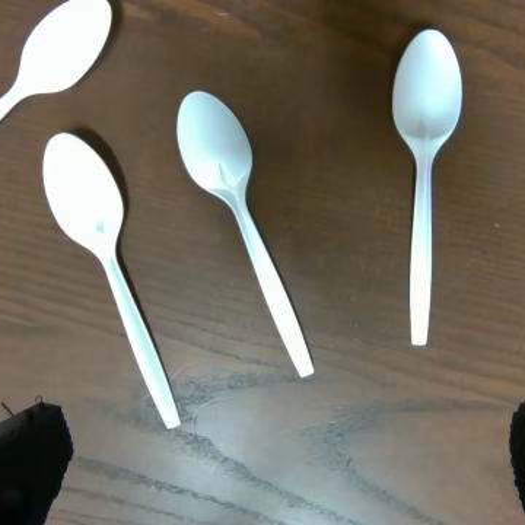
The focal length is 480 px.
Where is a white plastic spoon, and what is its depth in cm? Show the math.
Location: (428, 82)
Edges: (427, 29), (427, 340)
Size in the image = 340 - 29 = 311 px
Physical size ≈ 16.8 cm
Distance from the camera = focal length · physical size / size in the image = 480 · 16.8 / 311 = 25.9 cm
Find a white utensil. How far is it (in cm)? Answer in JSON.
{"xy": [210, 131], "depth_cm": 25.8}
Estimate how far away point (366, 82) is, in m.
0.27
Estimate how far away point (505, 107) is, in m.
0.27
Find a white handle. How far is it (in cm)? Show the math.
Location: (136, 328)
Edges: (109, 257), (173, 426)
Size in the image = √((173 - 109)² + (426 - 257)²) = 181 px
Physical size ≈ 10.0 cm
Distance from the camera = focal length · physical size / size in the image = 480 · 10.0 / 181 = 26.5 cm
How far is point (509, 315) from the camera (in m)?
0.26
